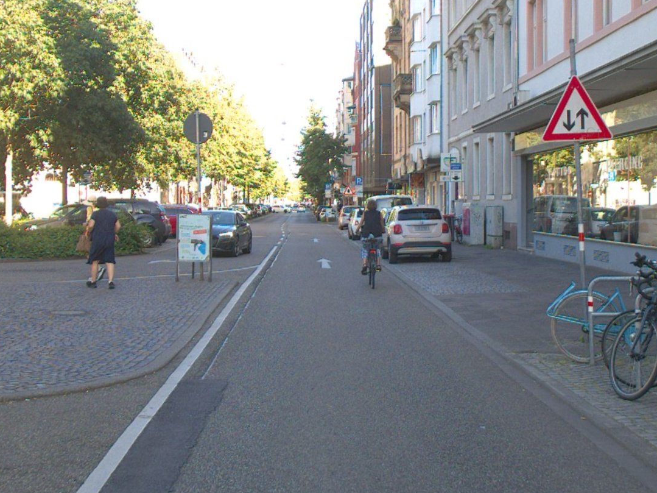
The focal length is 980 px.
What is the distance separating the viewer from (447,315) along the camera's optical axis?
590 inches

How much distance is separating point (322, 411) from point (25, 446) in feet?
7.41

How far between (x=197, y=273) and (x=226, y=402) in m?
14.7

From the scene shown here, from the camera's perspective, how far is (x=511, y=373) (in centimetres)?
977

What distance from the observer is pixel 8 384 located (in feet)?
27.3

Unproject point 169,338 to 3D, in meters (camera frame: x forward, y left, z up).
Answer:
(11.52, 1.84, -1.02)

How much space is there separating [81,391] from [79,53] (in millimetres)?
24608

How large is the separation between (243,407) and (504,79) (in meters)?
27.3

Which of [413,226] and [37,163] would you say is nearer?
[413,226]

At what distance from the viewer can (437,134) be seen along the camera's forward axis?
47664 mm

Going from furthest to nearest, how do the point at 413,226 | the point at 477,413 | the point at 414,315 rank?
the point at 413,226, the point at 414,315, the point at 477,413

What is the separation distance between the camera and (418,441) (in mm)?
6750

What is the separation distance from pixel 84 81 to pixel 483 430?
28.8 m

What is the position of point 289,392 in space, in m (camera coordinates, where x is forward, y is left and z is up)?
(8.49, 0.33, -1.18)

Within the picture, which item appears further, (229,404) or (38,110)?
(38,110)

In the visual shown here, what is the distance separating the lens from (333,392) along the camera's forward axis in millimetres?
8398

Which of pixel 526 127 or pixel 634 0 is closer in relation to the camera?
pixel 634 0

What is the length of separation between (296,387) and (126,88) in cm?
3169

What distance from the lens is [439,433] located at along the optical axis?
7.03 m

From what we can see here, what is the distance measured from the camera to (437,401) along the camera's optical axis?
8.09 m

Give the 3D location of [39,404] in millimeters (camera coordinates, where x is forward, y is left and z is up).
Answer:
(7772, 2246, -1170)

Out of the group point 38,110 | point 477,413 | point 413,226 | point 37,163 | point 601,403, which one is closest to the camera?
point 477,413

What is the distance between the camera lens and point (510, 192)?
33349mm
